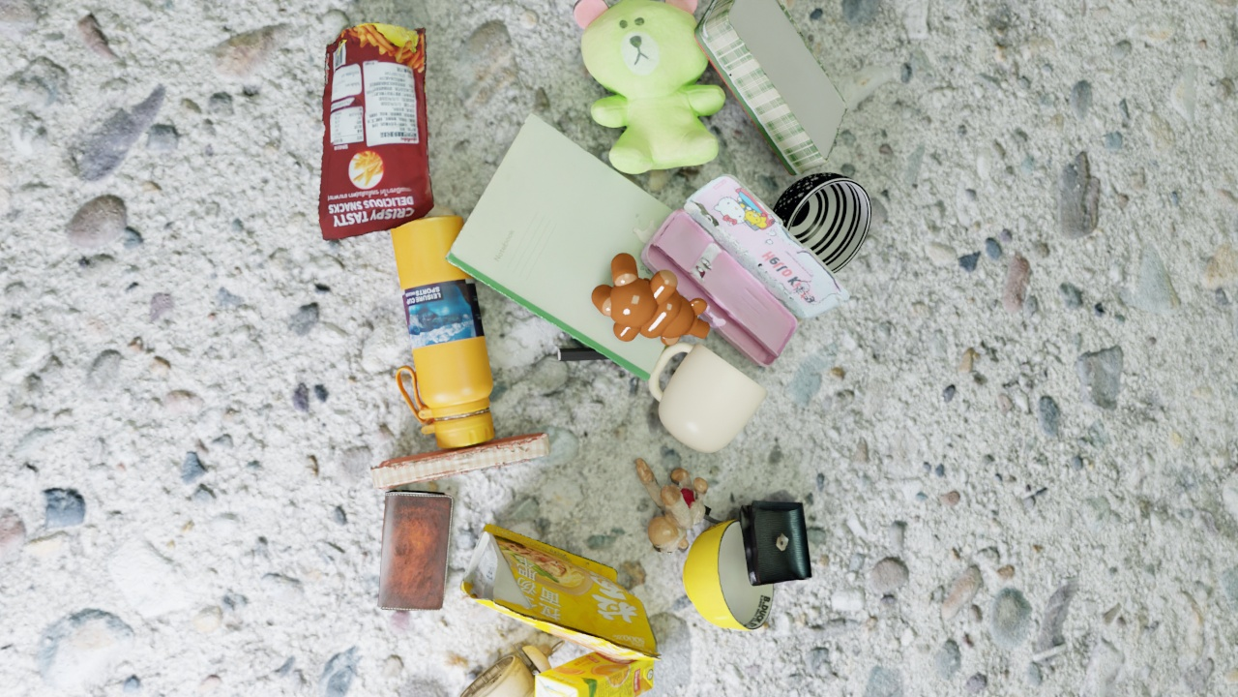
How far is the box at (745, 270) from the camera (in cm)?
96.4
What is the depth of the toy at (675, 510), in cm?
97.8
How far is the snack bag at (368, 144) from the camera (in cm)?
89.6
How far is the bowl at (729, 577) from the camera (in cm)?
97.5
